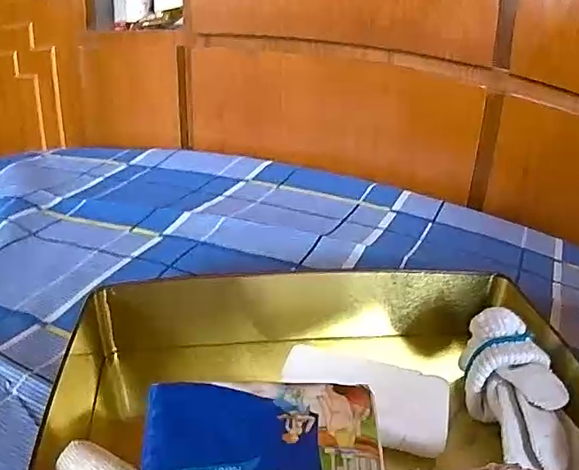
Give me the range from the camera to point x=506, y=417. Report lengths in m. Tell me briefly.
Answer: The distance from the camera to point x=506, y=417 is 0.256 meters.
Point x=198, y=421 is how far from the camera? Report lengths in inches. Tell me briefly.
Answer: The depth of point x=198, y=421 is 4.3 inches.
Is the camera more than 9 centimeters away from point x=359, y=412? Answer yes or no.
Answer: yes
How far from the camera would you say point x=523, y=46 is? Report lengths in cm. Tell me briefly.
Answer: Point x=523, y=46 sits 51.8 centimeters from the camera.
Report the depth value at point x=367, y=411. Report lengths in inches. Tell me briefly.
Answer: In camera coordinates, point x=367, y=411 has a depth of 4.6 inches.
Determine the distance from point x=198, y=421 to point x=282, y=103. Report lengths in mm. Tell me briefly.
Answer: The estimated distance from point x=282, y=103 to point x=198, y=421 is 597 millimeters.
